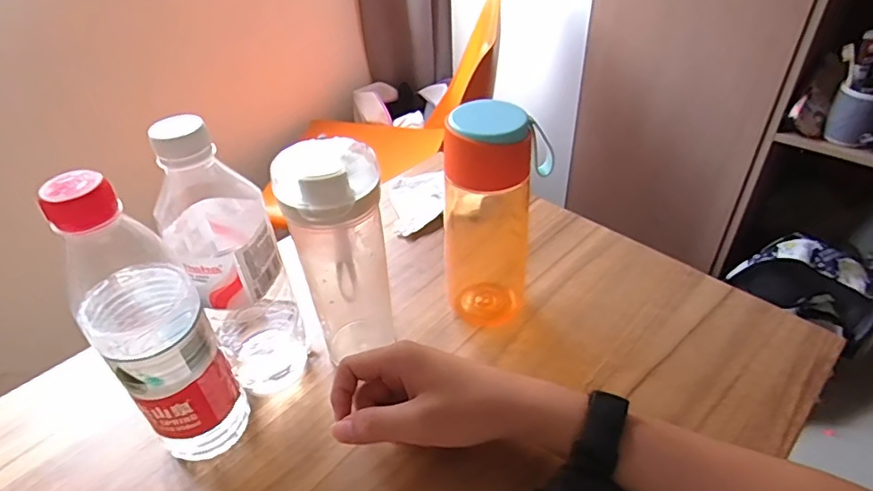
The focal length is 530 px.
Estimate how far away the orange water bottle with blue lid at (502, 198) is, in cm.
43.8
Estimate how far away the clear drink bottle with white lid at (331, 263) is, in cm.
40.6
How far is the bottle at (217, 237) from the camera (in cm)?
38.5
